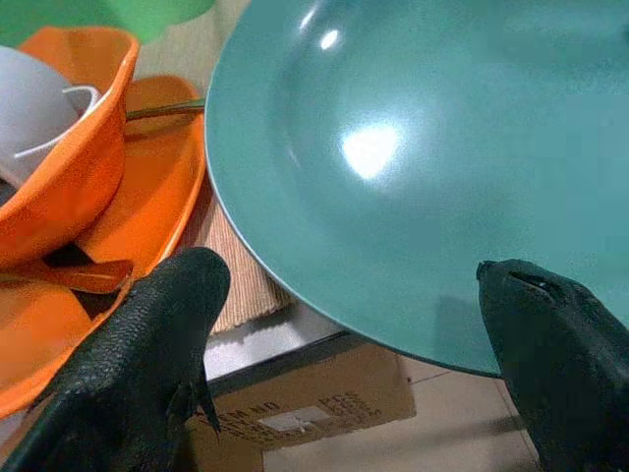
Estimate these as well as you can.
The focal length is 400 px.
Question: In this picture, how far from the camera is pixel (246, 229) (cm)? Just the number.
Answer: 13.2

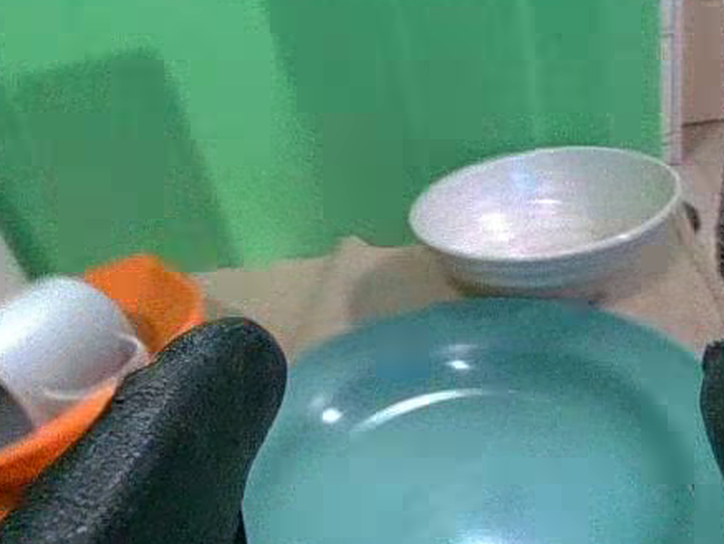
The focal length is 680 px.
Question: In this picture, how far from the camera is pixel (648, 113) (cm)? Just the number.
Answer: 41.8

